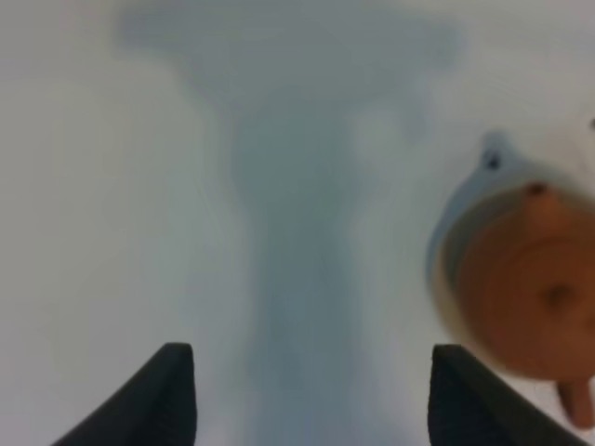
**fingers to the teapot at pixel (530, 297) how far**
0.158 meters

